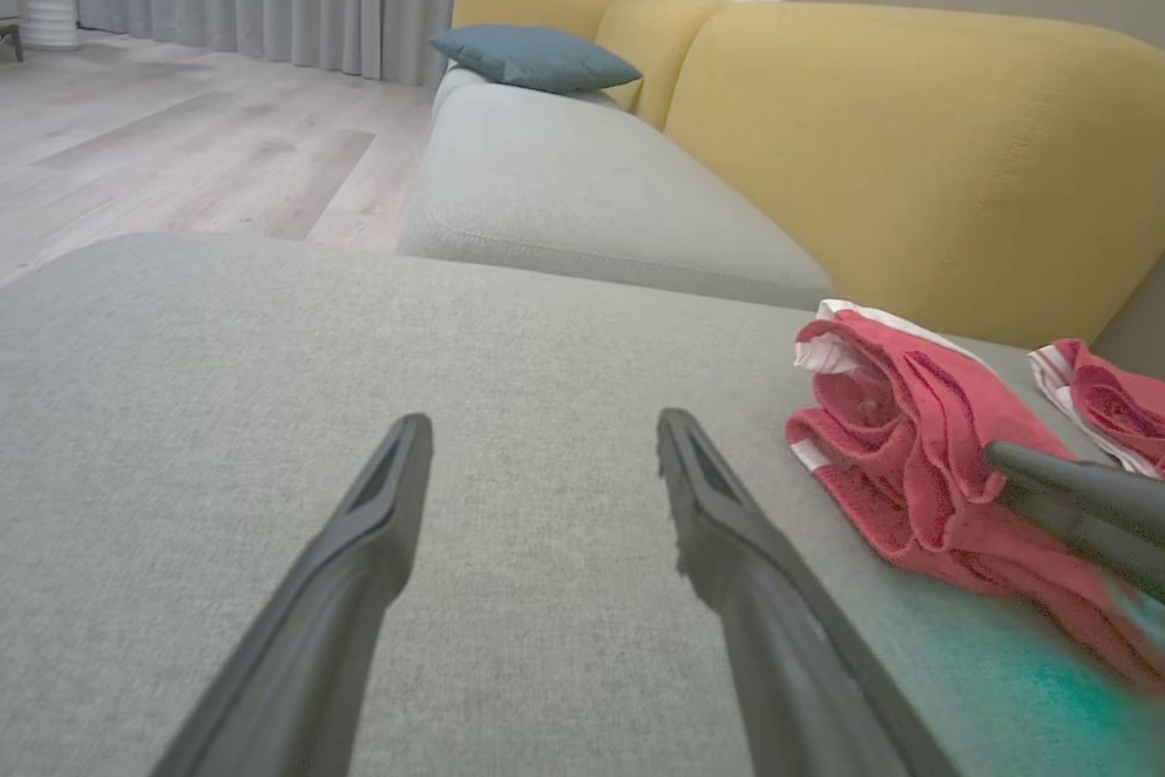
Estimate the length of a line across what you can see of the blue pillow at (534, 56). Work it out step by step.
True size ≈ 63.8 cm
Edges: (432, 38), (641, 76)
Size in the image = √((641 − 432)² + (76 − 38)²) = 212 px
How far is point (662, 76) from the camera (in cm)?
161.7
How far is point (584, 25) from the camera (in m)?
2.509
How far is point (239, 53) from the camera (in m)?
3.203
